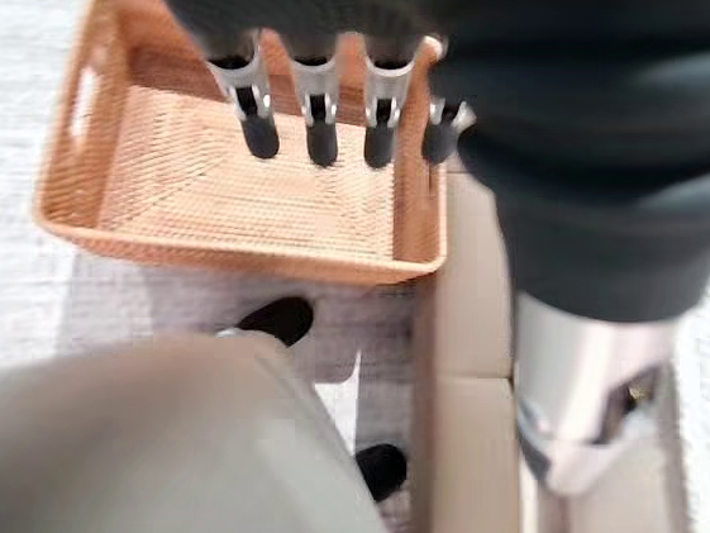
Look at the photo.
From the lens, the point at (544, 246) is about 77 mm away.
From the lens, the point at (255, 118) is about 138 mm away.
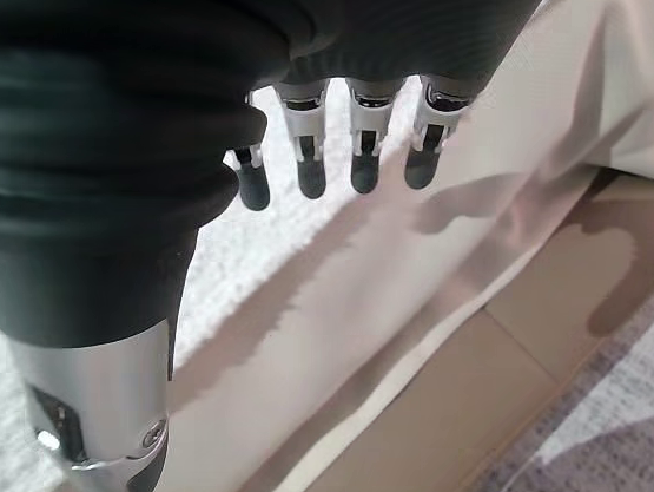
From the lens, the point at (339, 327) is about 264 mm away.
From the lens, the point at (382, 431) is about 334 mm away.
